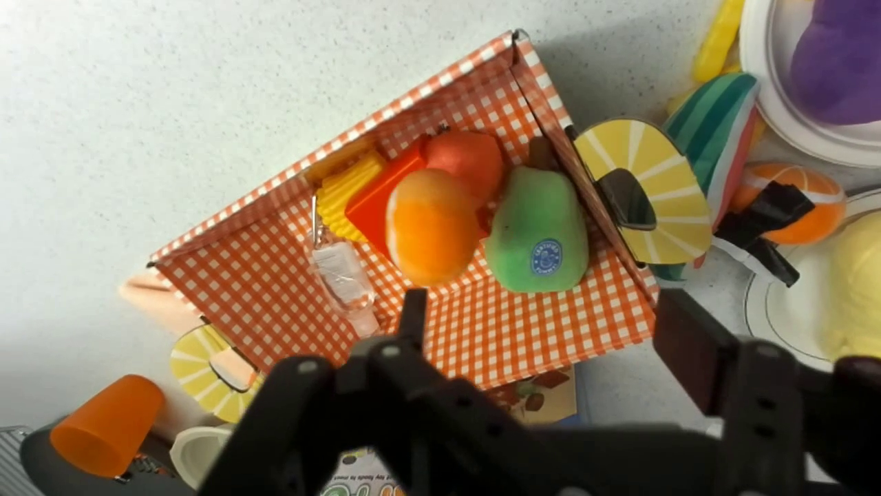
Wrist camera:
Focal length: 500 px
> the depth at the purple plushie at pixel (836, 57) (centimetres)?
around 23.2 centimetres
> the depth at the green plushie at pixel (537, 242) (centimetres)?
around 29.7 centimetres
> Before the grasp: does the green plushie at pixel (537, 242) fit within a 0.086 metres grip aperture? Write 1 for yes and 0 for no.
1
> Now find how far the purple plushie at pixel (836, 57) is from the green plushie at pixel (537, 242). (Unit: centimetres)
around 16.4 centimetres
